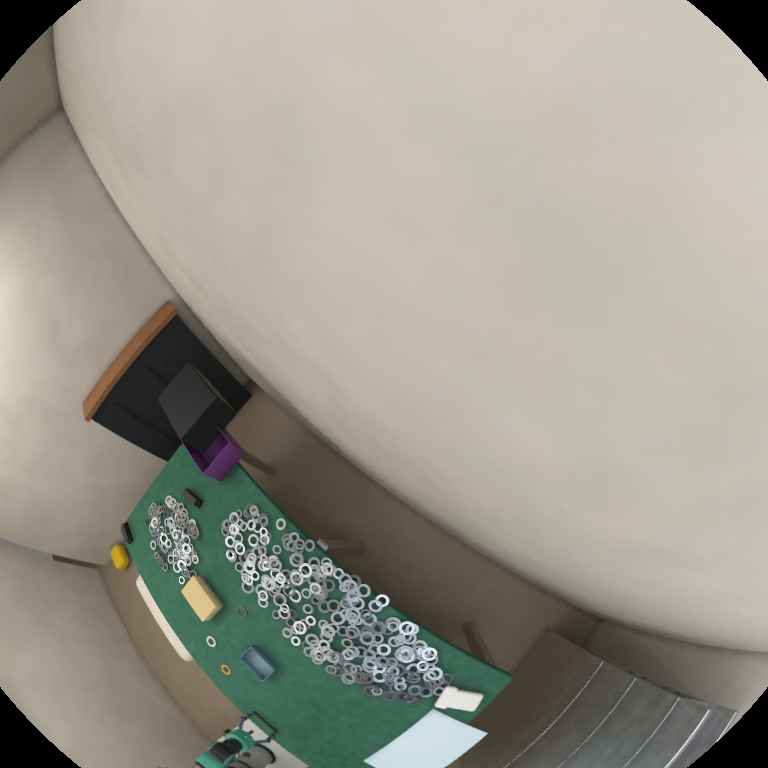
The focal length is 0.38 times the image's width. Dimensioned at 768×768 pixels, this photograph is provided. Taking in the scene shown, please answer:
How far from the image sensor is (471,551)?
59.84 inches

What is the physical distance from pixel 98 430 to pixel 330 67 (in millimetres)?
2411

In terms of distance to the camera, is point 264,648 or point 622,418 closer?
point 622,418

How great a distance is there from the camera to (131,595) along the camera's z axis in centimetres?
146.3

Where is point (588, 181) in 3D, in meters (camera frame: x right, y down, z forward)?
(0.071, -0.070, 0.068)

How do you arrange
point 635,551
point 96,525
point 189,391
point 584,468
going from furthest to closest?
point 96,525 → point 189,391 → point 635,551 → point 584,468

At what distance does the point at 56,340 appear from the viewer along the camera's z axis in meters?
0.93

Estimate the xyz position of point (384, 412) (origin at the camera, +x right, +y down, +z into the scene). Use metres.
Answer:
(0.001, 0.043, 0.448)

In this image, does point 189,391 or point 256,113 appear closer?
point 256,113

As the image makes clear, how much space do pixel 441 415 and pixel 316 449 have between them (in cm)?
184.3

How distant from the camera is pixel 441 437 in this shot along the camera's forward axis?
14.49 inches

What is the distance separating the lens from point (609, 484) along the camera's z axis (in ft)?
0.61

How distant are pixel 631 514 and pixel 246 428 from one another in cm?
243.0

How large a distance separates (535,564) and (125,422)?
2322 millimetres

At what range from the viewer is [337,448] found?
67.57 inches

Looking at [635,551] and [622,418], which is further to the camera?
[635,551]

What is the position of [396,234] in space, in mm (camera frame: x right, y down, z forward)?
(7, -85, 153)

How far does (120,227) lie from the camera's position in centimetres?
101.0

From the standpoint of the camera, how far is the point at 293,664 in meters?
0.74

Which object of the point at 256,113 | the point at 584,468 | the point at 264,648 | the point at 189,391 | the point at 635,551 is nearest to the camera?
the point at 256,113

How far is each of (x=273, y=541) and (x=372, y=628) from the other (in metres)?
0.53

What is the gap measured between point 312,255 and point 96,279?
183.4cm

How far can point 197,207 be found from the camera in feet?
0.97
